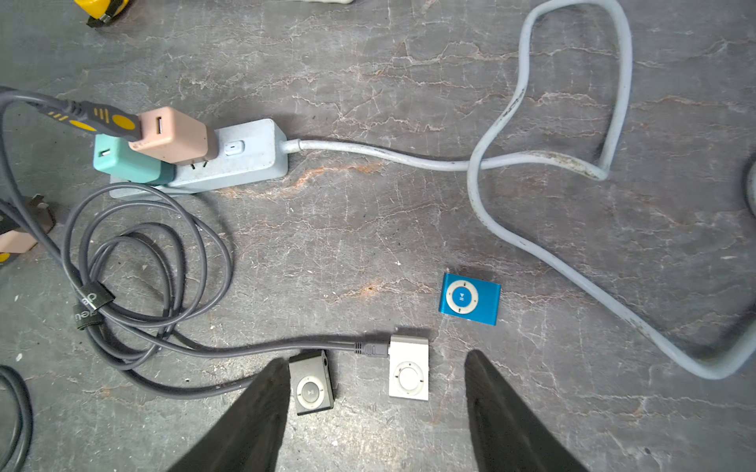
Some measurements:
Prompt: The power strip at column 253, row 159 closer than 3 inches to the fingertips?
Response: No

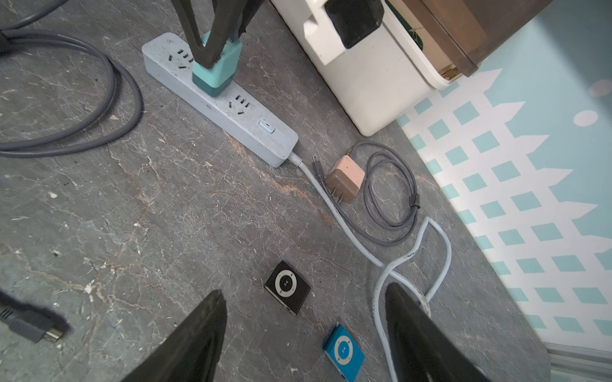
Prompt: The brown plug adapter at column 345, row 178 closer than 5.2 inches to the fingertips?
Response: No

